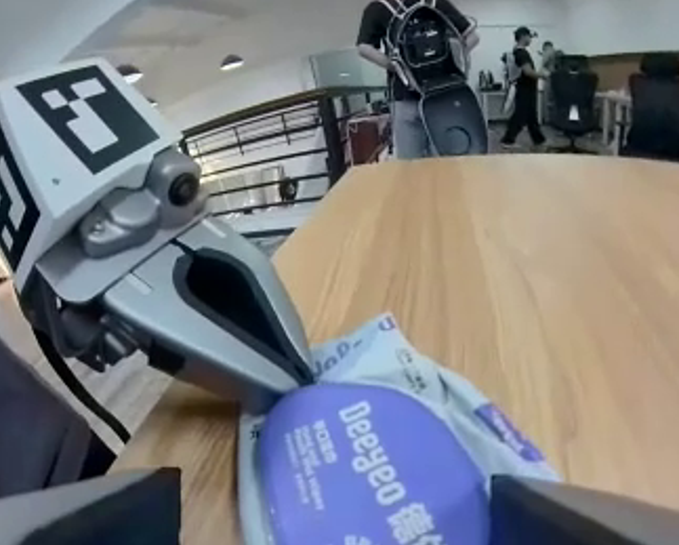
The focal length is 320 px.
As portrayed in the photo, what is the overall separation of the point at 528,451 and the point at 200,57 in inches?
263.07

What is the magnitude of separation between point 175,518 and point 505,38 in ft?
18.992

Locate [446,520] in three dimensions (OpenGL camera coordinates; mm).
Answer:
(34, -75, -77)

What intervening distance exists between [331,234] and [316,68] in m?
5.876

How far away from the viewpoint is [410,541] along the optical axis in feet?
0.227

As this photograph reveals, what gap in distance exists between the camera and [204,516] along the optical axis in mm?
112

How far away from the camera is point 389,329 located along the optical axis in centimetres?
17.2

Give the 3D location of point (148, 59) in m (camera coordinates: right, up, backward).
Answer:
(-3.176, 3.698, -4.476)

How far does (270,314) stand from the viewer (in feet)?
0.529

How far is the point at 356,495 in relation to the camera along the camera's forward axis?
0.085 m

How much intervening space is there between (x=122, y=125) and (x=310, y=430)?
0.507 feet

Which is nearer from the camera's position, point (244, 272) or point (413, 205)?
point (244, 272)

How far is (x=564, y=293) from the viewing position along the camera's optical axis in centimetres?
19.8

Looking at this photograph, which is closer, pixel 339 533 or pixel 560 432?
pixel 339 533

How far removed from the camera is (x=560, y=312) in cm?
18.3

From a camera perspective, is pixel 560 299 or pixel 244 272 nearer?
pixel 244 272

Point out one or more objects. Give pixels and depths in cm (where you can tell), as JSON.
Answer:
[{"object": "round purple lid", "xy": [383, 525], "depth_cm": 7.5}, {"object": "grey beak", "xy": [209, 301]}]

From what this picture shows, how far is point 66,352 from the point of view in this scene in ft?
0.399
